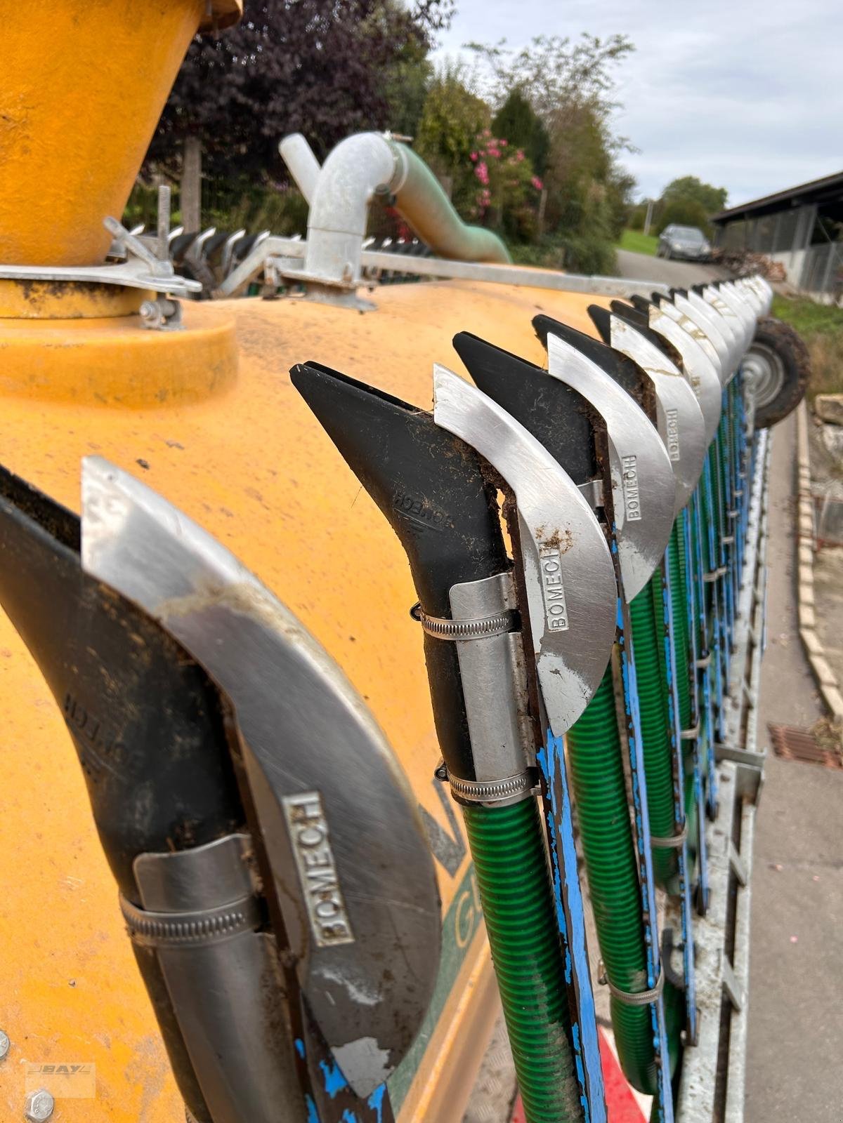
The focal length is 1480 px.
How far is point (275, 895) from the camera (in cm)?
71.4
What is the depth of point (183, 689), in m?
0.703
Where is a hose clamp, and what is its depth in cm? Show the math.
Position in the image: (190, 924)
Edge pixels: (128, 928), (260, 919)
Size in pixels = sqrt((260 - 128)^2 + (928 - 919)^2) = 132 px
Real size: about 6.4 cm
Distance = focal length * real size / size in pixels = 1480 * 6.4 / 132 = 71.8 cm
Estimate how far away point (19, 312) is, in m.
1.051
